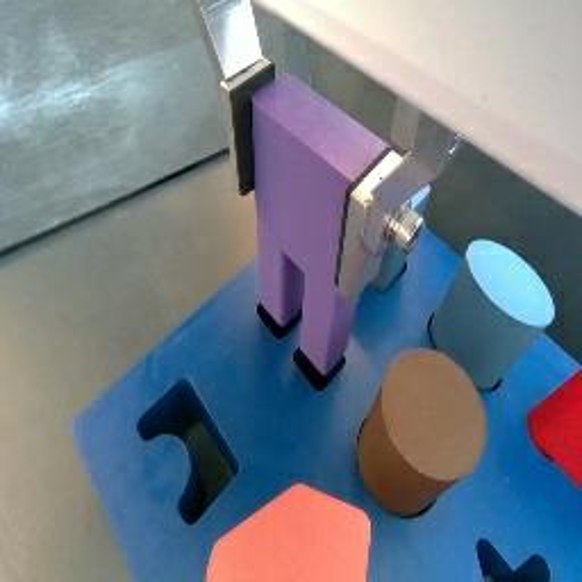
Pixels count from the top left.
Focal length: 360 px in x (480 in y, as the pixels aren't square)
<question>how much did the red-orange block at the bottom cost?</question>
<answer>I can't tell its price from a photo.</answer>
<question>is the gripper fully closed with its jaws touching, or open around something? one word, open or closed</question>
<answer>Open</answer>
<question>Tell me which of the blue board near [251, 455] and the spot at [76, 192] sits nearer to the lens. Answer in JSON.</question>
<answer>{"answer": "blue board near [251, 455]"}</answer>
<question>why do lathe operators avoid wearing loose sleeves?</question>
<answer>Loose fabric can get caught in the spinning parts and pull the operator in.</answer>
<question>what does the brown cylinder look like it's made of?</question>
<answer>It looks like solid plastic or painted material with a smooth matte finish.</answer>
